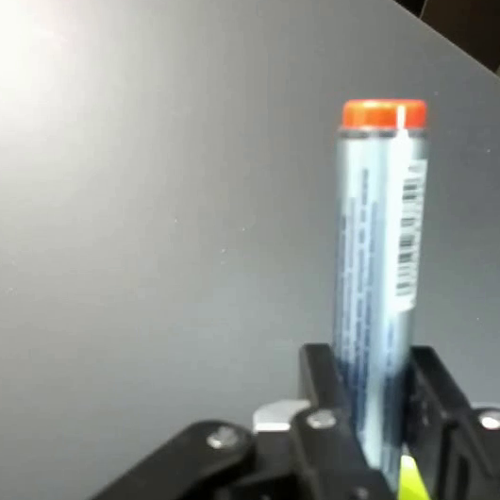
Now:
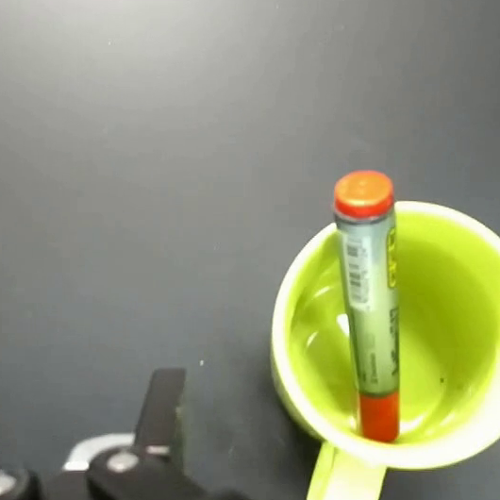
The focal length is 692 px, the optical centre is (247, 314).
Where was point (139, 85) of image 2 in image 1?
[48, 327]
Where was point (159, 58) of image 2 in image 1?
[65, 294]
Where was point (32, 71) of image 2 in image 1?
out of view
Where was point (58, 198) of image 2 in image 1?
out of view
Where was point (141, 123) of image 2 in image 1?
[56, 366]
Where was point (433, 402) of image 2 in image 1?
out of view
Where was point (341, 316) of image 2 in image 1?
out of view
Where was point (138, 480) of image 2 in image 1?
on the gripper
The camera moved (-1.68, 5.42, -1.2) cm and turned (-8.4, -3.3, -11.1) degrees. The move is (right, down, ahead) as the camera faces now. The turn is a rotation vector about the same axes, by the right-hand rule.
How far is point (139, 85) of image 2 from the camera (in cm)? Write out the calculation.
In image 1: (48, 327)
Lens distortion: small
Corrected for the turn = (48, 327) rotated by (8.4, 3.3, 11.1) degrees = (99, 191)
Parallax in y = 191 − 85 = 106 px
Pixels from centre = 191 − 314 = -123 px
Depth = (focal length × move down − pixels from centre × move ahead) / parallax = (692 × 5.42 − (-123) × (-1.2)) / 106 = (3750.64 − 147.6) / 106 = 3603.04 / 106 = 34.0 cm
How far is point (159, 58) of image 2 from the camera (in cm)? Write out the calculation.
In image 1: (65, 294)
Lens distortion: small
Corrected for the turn = (65, 294) rotated by (8.4, 3.3, 11.1) degrees = (121, 162)
Parallax in y = 162 − 58 = 104 px
Pixels from centre = 162 − 314 = -152 px
Depth = (focal length × move down − pixels from centre × move ahead) / parallax = (692 × 5.42 − (-152) × (-1.2)) / 104 = (3750.64 − 182.4) / 104 = 3568.24 / 104 = 34.3 cm
